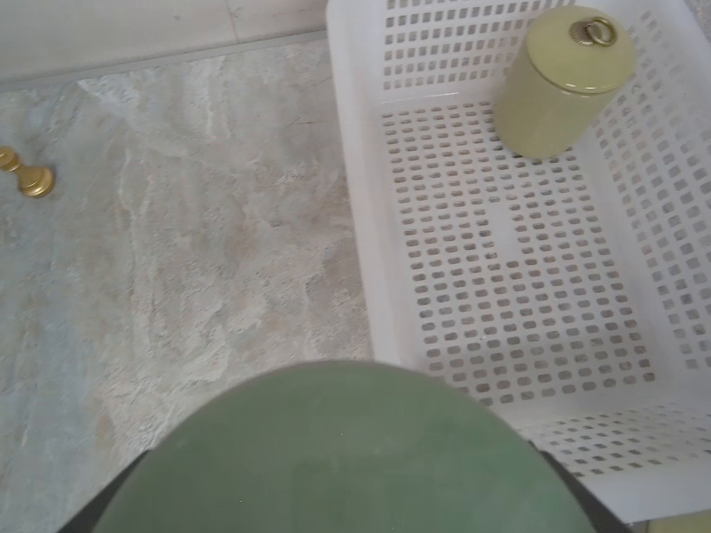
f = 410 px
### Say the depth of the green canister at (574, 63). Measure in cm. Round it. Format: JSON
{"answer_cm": 29}

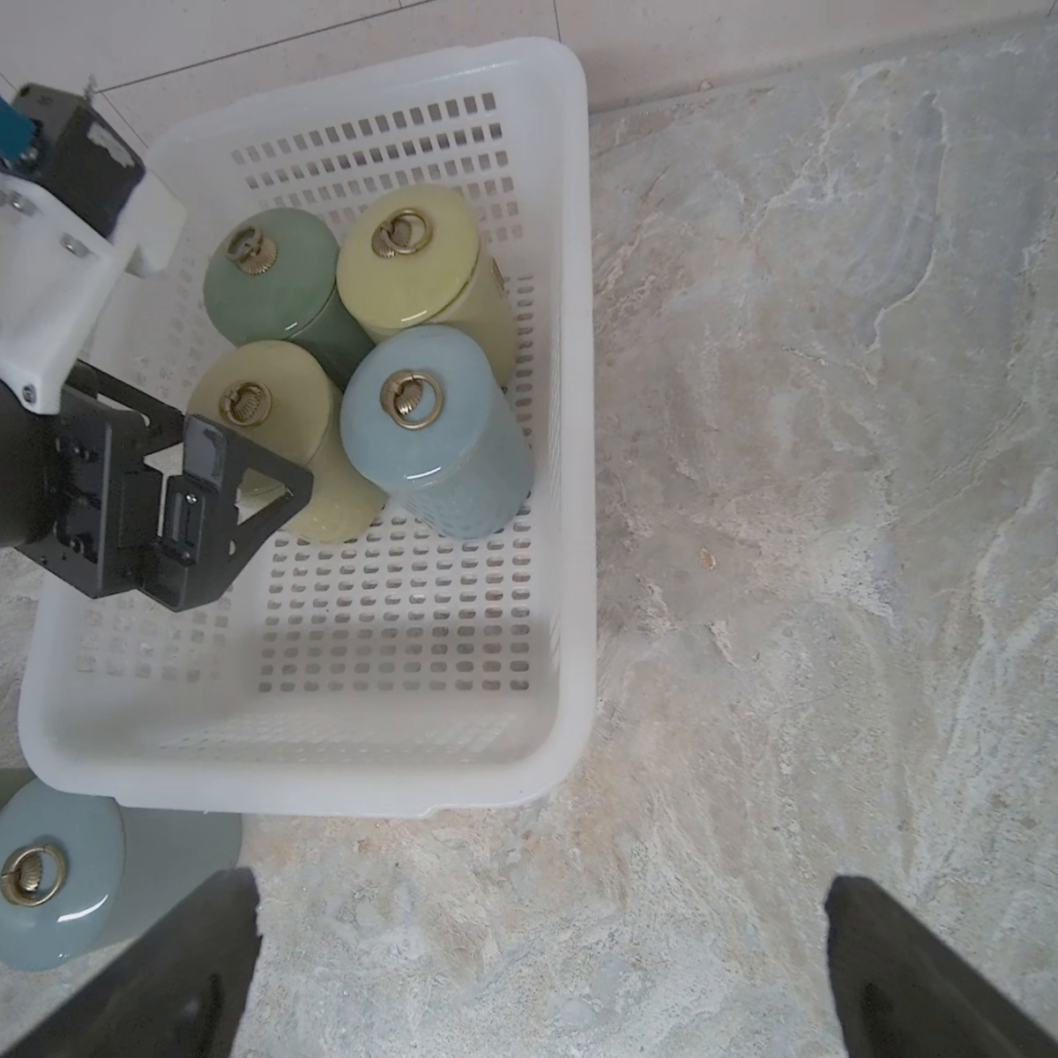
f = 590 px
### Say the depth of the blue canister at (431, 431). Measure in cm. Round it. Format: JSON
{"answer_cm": 27}

